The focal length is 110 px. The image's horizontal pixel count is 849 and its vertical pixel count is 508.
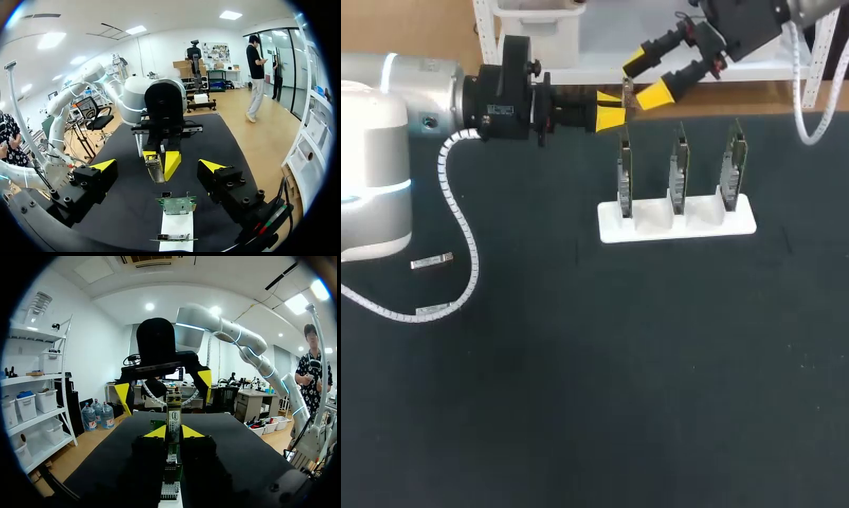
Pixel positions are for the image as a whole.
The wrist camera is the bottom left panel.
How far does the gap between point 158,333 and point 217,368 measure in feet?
10.50

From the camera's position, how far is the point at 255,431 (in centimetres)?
135.5

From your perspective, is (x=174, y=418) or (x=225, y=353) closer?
(x=174, y=418)

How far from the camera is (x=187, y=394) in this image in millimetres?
2849

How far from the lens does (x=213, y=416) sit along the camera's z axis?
67.4 cm

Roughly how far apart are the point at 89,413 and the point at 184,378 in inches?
99.60

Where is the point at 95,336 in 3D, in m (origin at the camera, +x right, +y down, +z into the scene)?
(-1.764, -1.094, 1.868)

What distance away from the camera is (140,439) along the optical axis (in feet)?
0.26

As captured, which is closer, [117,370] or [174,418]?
[174,418]

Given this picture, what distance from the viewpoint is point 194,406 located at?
3.01 m

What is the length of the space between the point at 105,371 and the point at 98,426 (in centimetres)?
144.9

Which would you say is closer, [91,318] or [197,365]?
[197,365]

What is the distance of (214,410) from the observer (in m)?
1.76

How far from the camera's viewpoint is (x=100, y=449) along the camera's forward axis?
0.916 feet

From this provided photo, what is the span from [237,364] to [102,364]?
3.79 m

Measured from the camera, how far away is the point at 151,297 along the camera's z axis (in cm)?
166.6

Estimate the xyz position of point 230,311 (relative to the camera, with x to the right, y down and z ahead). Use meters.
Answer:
(1.293, -1.671, 1.878)
